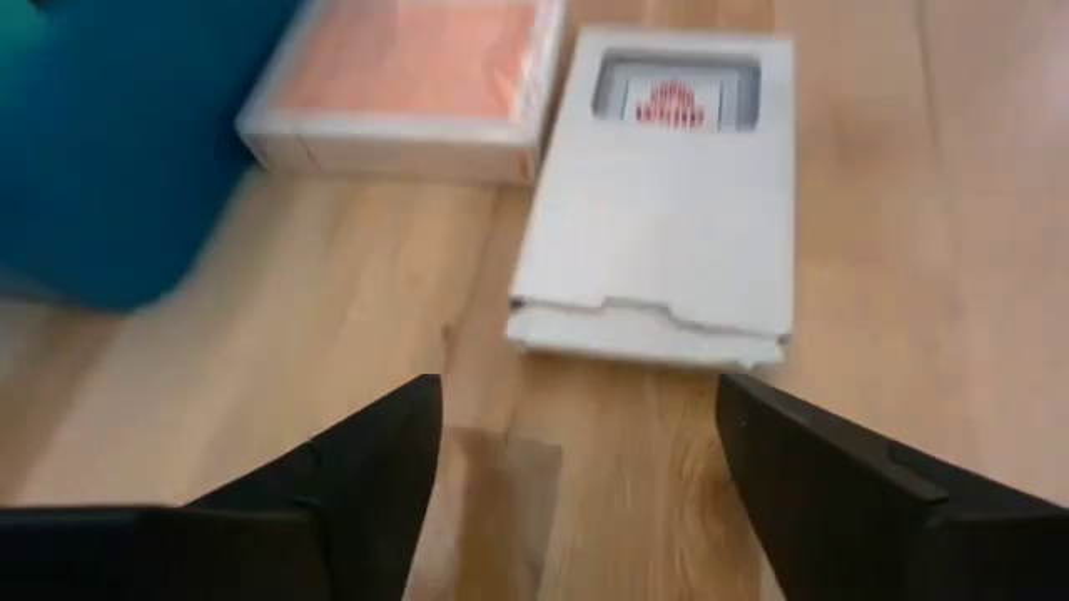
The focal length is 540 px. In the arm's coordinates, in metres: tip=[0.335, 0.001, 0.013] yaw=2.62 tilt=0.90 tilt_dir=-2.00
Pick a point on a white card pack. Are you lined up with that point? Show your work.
White card pack: at (657, 199)
Where the gripper would land if it went straight down: (592, 430)
Gap right in the image ≈ 0.019 m
Gap up in the image ≈ 0.049 m
Image right, in the arm's axes = (cos(yaw), sin(yaw)) = (cos(2.62), sin(2.62)) = (-0.867, 0.498)
Image up, in the arm's axes = (-sin(yaw), cos(yaw)) = (-0.498, -0.867)
Move = gap right × image right + gap up × image up = 0.019 × (-0.867, 0.498) + 0.049 × (-0.498, -0.867) = (-0.041, -0.033) m
Target = tip + move = (0.335, 0.001) + (-0.041, -0.033) = (0.294, -0.032) m
Distance to move = √((-0.041)² + (-0.033)²) = 0.053 m
Lined up (within 0.02 m)? 0.053 ≥ 0.02, so no
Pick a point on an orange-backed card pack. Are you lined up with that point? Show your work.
Orange-backed card pack: at (401, 84)
Where the gripper would land if it went straight down: (592, 430)
Gap right in the image ≈ -0.050 m
Gap up in the image ≈ 0.098 m
Image right, in the arm's axes = (cos(yaw), sin(yaw)) = (cos(2.62), sin(2.62)) = (-0.867, 0.498)
Image up, in the arm's axes = (-sin(yaw), cos(yaw)) = (-0.498, -0.867)
Move = gap right × image right + gap up × image up = -0.050 × (-0.867, 0.498) + 0.098 × (-0.498, -0.867) = (-0.005, -0.110) m
Target = tip + move = (0.335, 0.001) + (-0.005, -0.110) = (0.330, -0.109) m
Distance to move = √((-0.005)² + (-0.110)²) = 0.110 m
Lined up (within 0.02 m)? 0.110 ≥ 0.02, so no
